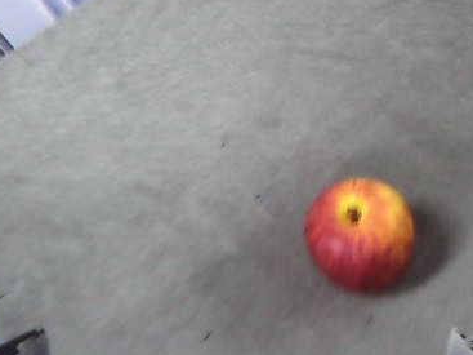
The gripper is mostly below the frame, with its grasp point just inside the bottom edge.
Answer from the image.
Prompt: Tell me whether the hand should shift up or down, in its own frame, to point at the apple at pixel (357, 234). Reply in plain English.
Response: Go down.

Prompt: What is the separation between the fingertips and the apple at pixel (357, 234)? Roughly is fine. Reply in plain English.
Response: About 0.24 m.

